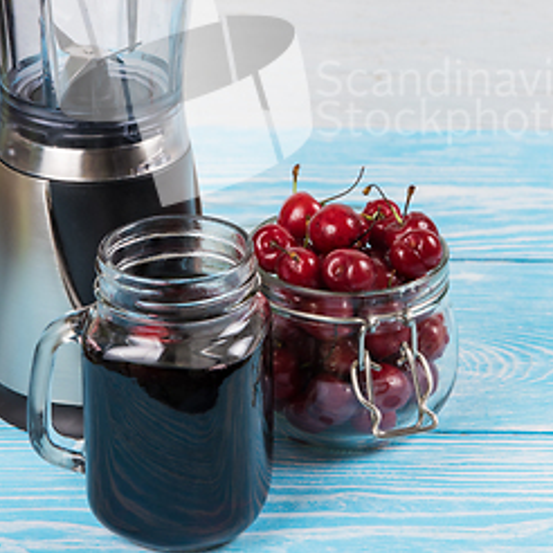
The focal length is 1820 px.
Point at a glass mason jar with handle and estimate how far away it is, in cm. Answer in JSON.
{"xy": [167, 383], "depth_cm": 78.7}
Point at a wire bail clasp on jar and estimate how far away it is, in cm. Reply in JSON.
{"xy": [414, 374], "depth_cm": 85.6}
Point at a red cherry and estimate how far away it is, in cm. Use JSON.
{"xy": [324, 403], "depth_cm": 84.8}
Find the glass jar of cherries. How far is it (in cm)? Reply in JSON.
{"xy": [358, 320], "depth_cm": 84.5}
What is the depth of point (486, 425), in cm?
89.5
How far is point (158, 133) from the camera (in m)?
0.882
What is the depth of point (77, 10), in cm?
95.9
